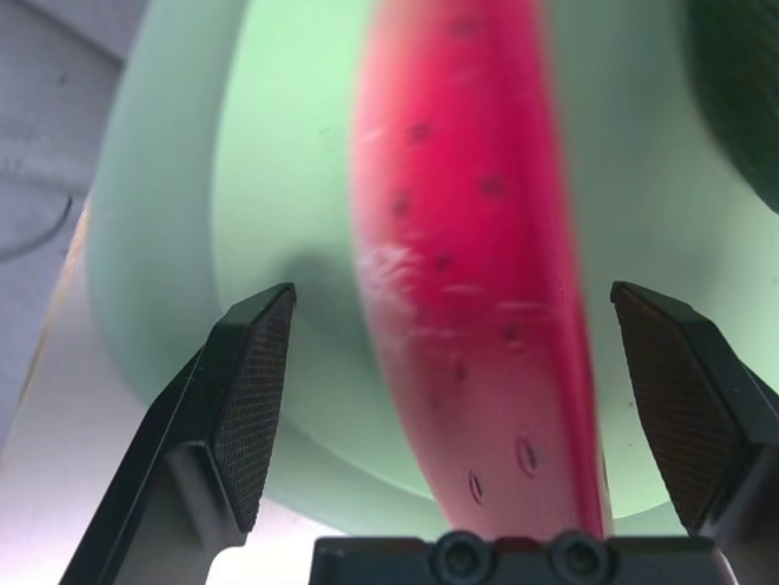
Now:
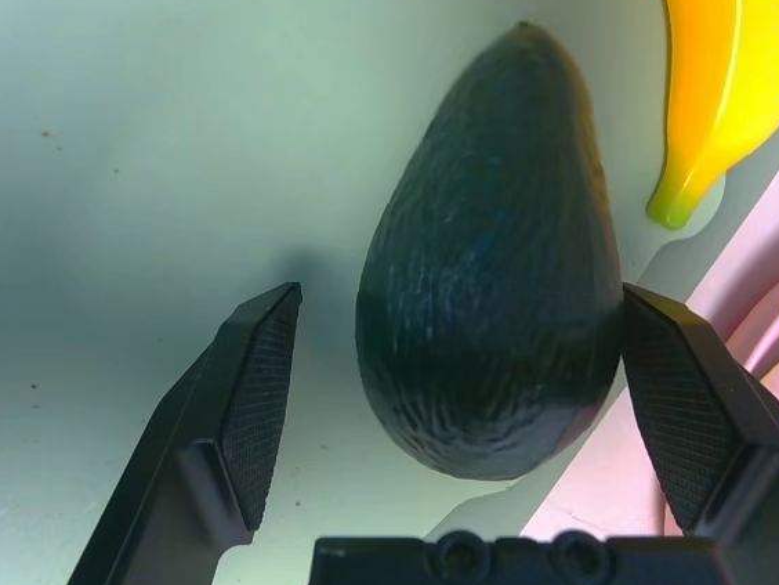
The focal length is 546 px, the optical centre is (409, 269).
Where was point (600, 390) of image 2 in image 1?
on the gripper
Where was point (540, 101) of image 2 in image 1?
out of view
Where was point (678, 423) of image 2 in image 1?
on the gripper
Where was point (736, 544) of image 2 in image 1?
on the gripper
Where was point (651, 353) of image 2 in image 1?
on the gripper
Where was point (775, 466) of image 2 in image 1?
on the gripper
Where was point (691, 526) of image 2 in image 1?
on the gripper
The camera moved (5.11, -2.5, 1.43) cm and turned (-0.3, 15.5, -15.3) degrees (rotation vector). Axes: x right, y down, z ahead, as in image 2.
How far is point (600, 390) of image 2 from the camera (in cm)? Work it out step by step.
In image 1: it moves with the camera, so can't triangulate
Estimated depth: about 10.6 cm
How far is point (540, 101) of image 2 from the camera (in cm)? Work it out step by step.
In image 1: out of view, so can't triangulate
Estimated depth: about 11.2 cm
